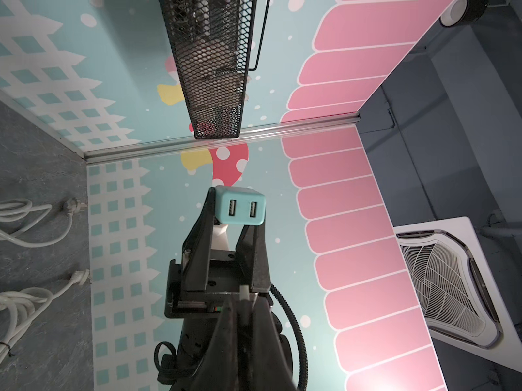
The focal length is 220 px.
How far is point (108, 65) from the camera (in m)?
0.433
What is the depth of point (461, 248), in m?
1.535
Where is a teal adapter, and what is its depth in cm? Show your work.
Position in the image: (239, 202)
Edges: (215, 204), (265, 207)
Span in pixels = √((265 − 215)² + (207 − 204)²) = 50 px
True span ≈ 4.3 cm
Distance from the camera = focal length × true span ÷ span in pixels = 220 × 4.3 ÷ 50 = 18.9 cm
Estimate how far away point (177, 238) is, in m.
0.674
